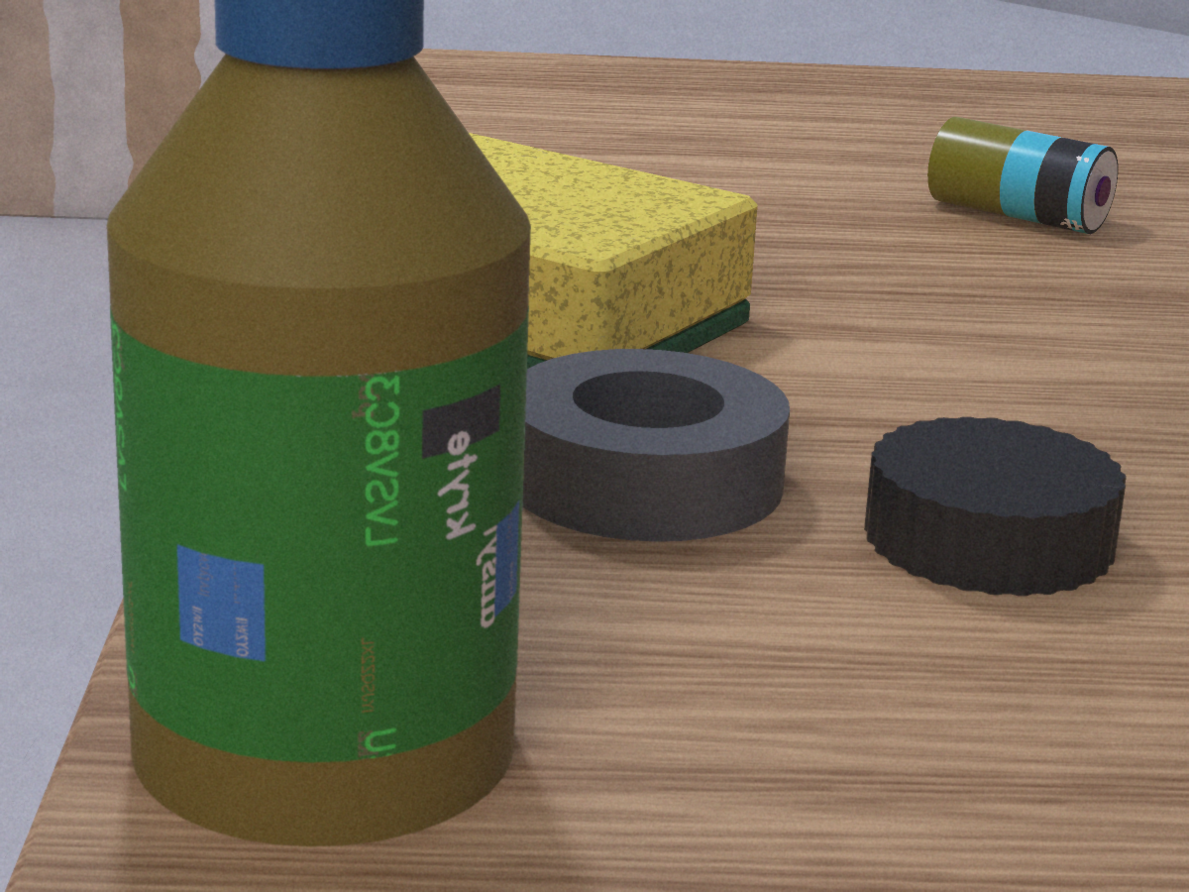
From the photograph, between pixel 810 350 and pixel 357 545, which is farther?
pixel 810 350

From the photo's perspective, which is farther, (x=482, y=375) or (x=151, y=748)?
(x=151, y=748)

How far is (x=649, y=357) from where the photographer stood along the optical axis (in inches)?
19.09

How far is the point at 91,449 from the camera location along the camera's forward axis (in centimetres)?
215.4

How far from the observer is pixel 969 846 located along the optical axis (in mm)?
345

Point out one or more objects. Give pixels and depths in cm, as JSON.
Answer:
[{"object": "battery", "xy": [1023, 174], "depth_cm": 64.4}, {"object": "bottle", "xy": [319, 437], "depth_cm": 31.1}]

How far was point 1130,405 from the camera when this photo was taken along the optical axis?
52.2 cm

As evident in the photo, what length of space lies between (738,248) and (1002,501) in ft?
0.468

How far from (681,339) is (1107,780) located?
0.200 meters

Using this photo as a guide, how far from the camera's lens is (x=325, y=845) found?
1.108 ft

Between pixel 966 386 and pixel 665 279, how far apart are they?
0.077m

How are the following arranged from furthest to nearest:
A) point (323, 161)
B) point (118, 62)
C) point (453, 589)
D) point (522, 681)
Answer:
point (118, 62), point (522, 681), point (453, 589), point (323, 161)

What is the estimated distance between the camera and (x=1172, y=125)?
77.3cm

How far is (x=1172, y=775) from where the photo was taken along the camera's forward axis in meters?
0.368

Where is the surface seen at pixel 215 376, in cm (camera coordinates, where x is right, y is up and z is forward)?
(-5.3, 1.0, 30.9)

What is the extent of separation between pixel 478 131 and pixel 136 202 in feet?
1.361

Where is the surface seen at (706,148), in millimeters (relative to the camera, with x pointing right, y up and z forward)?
(37, 97, 719)

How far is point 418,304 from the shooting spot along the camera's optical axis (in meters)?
0.308
